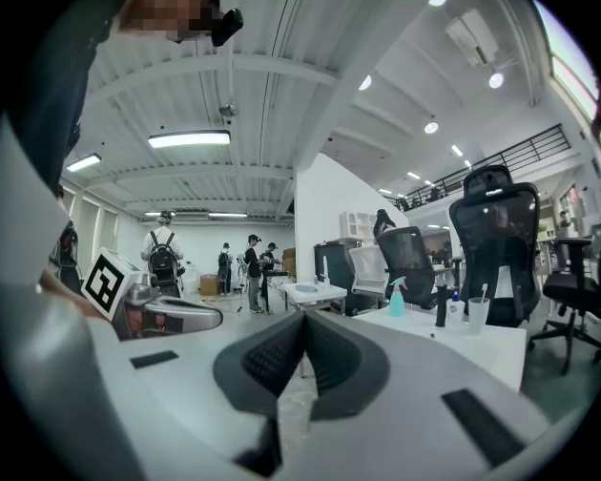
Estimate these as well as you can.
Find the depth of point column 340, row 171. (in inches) 141 inches.
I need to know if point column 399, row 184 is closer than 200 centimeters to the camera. No.
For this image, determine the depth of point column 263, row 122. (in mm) 1612 millimeters.
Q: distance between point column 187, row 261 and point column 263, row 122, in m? 4.84 meters.
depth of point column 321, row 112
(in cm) 128 centimeters.
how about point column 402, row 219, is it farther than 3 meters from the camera Yes.
